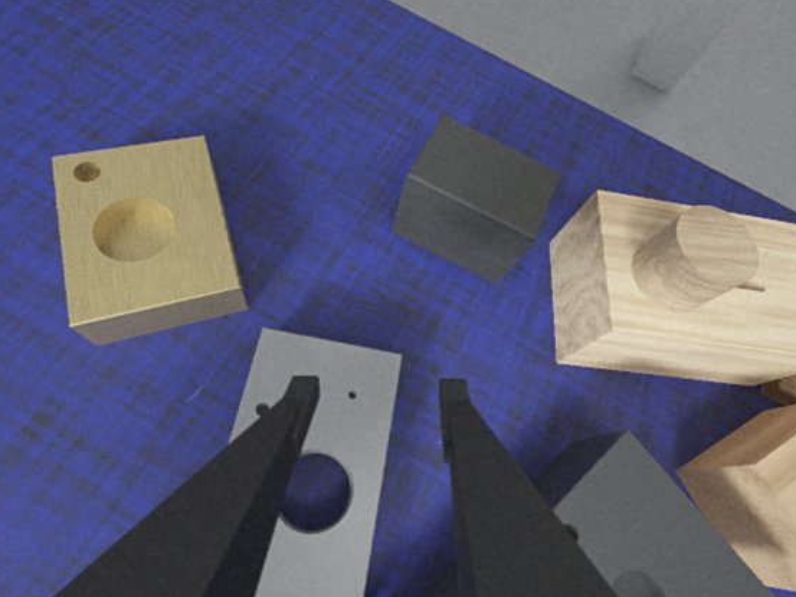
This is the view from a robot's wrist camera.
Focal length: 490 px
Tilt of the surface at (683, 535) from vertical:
90°
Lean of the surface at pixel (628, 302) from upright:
90°
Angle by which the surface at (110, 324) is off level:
89°
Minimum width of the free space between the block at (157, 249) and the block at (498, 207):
3in
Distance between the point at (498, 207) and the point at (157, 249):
7in
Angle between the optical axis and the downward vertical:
24°
